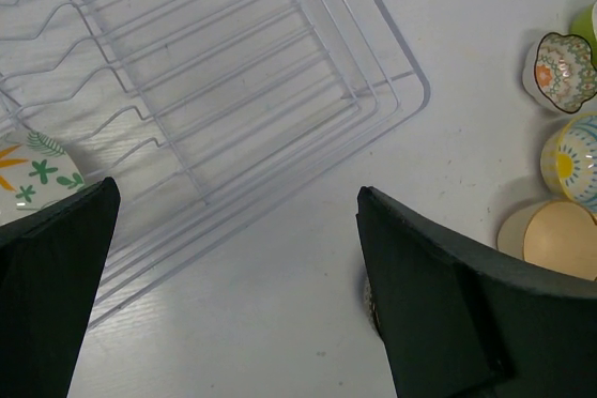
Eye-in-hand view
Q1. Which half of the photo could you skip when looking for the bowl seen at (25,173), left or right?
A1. right

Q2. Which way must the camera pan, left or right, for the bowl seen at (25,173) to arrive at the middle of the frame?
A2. left

